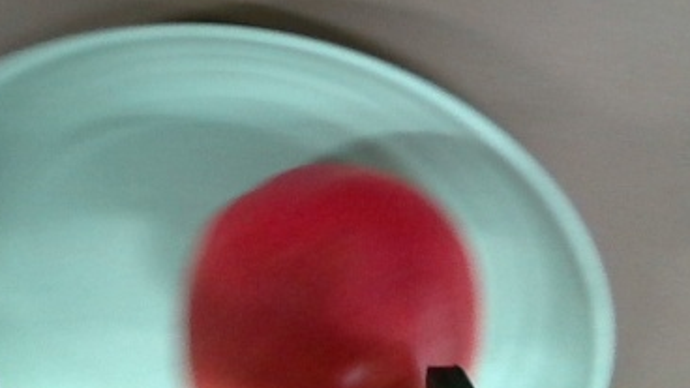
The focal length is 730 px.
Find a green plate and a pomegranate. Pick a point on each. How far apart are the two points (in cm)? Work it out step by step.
Green plate: at (12, 229), depth ≈ 22.8 cm
Pomegranate: at (336, 323), depth ≈ 15.1 cm
Difference across the image ≈ 9.4 cm
Depth difference = 22.8 − 15.1 = 7.7 cm
Distance = √(difference across the image² + depth difference²) = √(9.4² + 7.7²) = 12.2 cm
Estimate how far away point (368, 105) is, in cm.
19.3
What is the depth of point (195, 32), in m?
0.19
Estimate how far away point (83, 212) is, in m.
0.22
